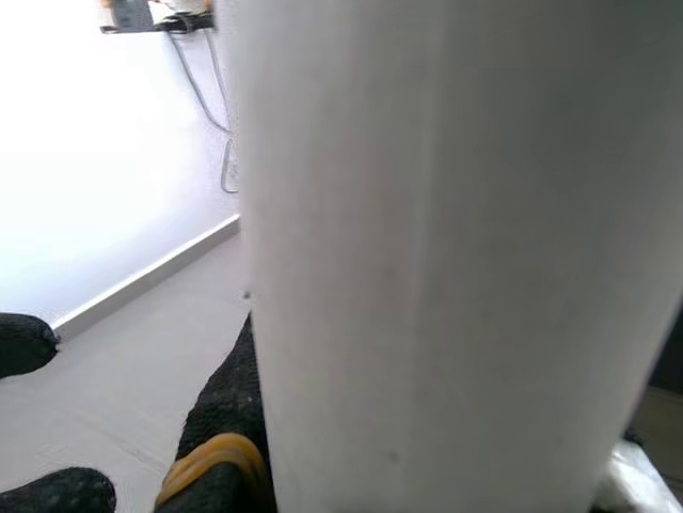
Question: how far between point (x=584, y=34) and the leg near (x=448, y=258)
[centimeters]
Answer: approximately 2.3 centimeters

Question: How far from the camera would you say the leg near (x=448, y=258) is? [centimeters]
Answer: approximately 4.5 centimeters

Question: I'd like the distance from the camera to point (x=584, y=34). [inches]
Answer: approximately 1.5 inches

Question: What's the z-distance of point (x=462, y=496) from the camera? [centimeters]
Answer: approximately 5.8 centimeters

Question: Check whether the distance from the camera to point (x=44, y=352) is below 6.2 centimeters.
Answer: nope

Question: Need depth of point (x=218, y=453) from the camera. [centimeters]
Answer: approximately 6.1 centimeters

